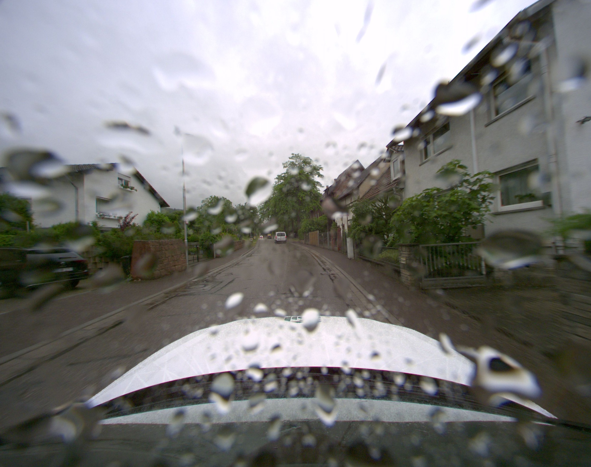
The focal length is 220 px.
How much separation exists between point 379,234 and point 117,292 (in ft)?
31.6

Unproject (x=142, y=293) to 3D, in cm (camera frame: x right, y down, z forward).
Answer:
(-441, 169, 620)

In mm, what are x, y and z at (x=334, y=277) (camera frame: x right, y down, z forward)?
(1146, 1480, 7337)

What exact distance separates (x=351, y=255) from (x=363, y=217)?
2.07m

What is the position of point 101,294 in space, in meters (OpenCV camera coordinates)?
(-5.43, 1.69, 6.05)

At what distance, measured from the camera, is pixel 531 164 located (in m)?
5.52

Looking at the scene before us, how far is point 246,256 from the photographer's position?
50.7 ft

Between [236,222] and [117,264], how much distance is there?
25.9 metres

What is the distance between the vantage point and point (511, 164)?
19.4ft

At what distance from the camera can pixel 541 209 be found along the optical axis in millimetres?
5224

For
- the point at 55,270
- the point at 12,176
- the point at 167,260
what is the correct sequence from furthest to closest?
the point at 12,176 > the point at 167,260 > the point at 55,270

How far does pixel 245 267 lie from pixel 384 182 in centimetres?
1090

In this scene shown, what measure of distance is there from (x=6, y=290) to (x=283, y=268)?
8.08 m

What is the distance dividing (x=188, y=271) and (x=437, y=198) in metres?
9.74

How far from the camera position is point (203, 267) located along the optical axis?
1088 centimetres

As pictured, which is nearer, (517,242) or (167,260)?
(517,242)

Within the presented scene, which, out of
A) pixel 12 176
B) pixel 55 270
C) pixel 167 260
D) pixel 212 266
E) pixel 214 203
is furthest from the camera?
pixel 214 203

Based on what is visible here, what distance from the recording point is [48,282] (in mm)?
6449

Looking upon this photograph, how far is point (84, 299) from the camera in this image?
557cm

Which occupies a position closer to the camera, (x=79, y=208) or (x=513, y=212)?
(x=513, y=212)

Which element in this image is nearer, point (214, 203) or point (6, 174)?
point (6, 174)

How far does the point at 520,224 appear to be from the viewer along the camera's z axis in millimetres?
5736

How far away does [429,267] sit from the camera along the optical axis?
18.0 ft
